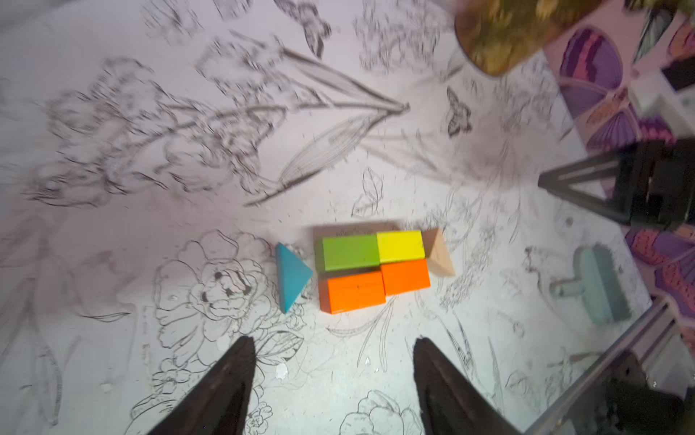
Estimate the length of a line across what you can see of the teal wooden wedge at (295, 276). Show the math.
Actual size: about 3.1 cm
Edge pixels: (277, 278), (312, 276)
Size in pixels = sqrt((312 - 277)^2 + (278 - 276)^2) = 35 px
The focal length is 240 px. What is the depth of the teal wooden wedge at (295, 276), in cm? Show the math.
Distance = focal length * actual size / size in pixels = 240 * 3.1 / 35 = 21.3 cm
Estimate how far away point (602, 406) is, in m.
0.351
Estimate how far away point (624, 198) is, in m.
0.228
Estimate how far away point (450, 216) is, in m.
0.342
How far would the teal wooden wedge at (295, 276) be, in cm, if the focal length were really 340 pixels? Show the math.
Distance = focal length * actual size / size in pixels = 340 * 3.1 / 35 = 30.1 cm
